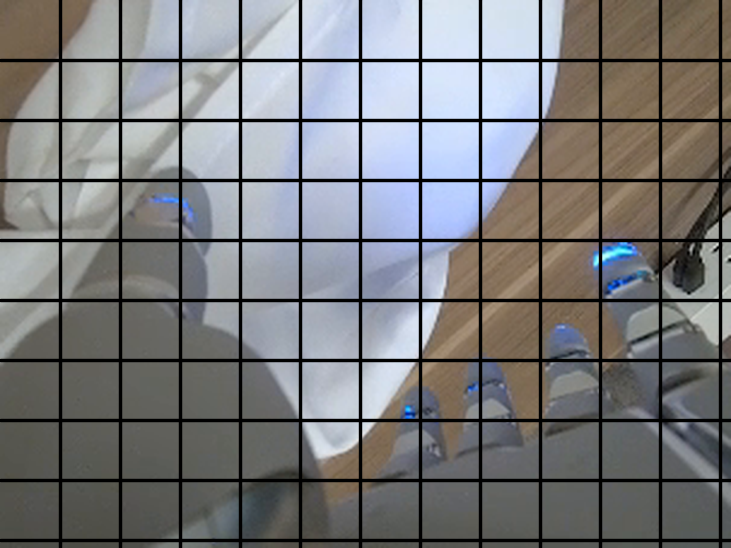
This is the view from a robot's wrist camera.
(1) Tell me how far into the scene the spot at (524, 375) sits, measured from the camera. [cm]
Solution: 42.9
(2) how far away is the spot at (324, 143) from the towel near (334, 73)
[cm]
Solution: 2.0
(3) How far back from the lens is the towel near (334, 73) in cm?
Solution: 16.9
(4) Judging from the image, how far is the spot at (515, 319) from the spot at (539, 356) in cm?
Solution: 5.7
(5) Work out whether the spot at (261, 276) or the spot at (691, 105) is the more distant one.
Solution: spot at (691, 105)
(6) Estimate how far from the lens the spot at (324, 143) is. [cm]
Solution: 17.8
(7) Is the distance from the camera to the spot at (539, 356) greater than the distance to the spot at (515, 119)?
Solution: Yes.
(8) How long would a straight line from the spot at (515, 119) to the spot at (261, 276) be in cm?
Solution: 11.7
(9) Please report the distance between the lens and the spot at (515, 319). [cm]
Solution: 38.6
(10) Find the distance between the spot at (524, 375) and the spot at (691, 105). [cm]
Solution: 20.1
